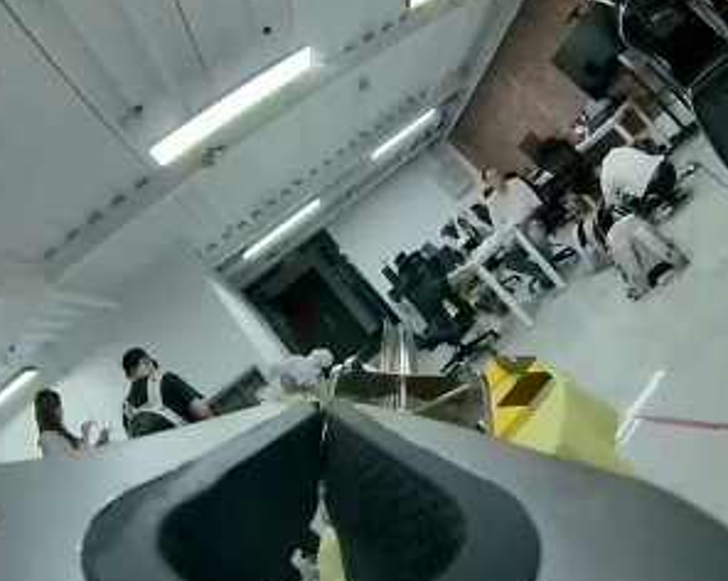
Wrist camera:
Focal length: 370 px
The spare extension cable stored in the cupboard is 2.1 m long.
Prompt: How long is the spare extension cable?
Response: 2.1 m

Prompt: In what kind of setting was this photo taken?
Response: It was taken indoors, in a workshop-like office or lab.

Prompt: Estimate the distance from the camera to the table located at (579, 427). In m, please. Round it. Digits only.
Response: 0.6

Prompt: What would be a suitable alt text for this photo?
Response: A tilted view past dark gripper fingers of a room where several people are busy around desks and equipment.

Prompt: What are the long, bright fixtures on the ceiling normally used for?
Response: They are used to light up the room.

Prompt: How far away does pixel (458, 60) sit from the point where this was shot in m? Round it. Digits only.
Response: 4.9

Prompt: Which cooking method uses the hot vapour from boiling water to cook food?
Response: Steaming

